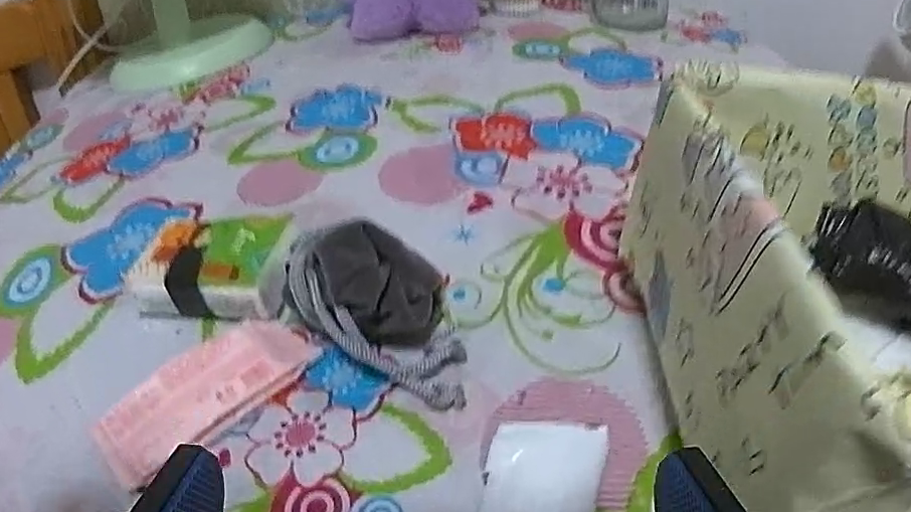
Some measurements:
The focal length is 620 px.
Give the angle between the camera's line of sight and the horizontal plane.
about 38°

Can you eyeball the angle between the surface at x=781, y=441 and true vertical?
about 3°

